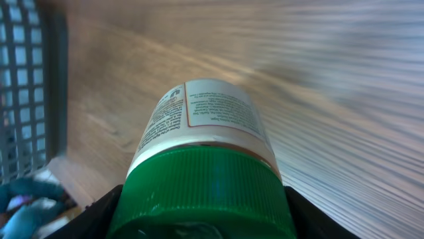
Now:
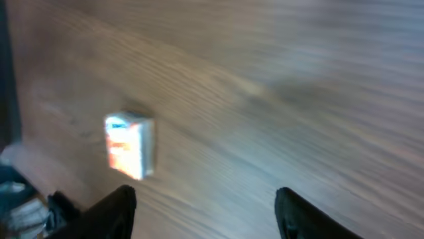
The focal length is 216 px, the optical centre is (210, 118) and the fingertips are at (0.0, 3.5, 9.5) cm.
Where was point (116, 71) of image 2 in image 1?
[162, 83]
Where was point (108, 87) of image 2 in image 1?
[154, 99]
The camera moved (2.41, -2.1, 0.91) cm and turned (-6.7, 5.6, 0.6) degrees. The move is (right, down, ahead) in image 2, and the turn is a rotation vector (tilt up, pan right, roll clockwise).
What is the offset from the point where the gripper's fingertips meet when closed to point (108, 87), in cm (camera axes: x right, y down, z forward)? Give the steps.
Match in image 1: (154, 99)
Lens distortion: small
Without the rotation = (154, 99) rotated by (6.7, -5.6, -0.6) degrees = (129, 73)
Parallax in x = 129 - 108 = 21 px
Pixels from centre = 129 - 210 = -81 px
Depth = (focal length × move right - pixels from centre × move ahead) / parallax = (216 × 2.41 - (-81) × 0.91) / 21 = (520.56 - (-73.71)) / 21 = 594.27 / 21 = 28.3 cm
Right of the camera = (x - centre x) × depth / focal length = (108 - 210) × 28.3 / 216 = -13.4 cm
Down from the camera = (y - centre y) × depth / focal length = (87 - 118) × 28.3 / 216 = -4.1 cm
From the fingertips = (right, down, depth) - fingertips = (-13.4, -4.1, 28.3) - (0.0, 3.5, 9.5) = (-13.4, -7.6, 18.8) cm
Is that point where the fingertips would close? no
